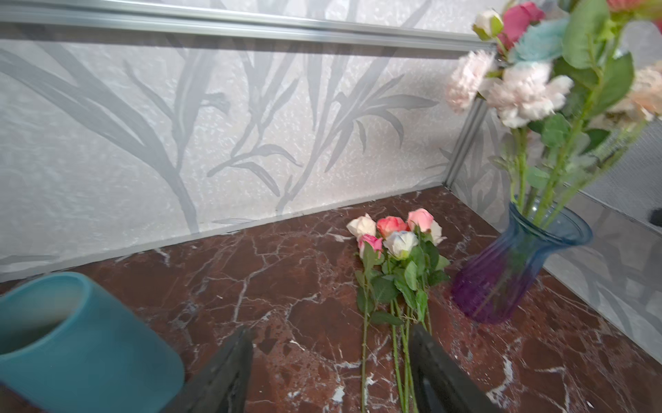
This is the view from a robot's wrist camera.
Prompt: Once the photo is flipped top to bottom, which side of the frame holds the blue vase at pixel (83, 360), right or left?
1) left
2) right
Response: 1) left

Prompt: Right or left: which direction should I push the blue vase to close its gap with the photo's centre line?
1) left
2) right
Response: 2) right

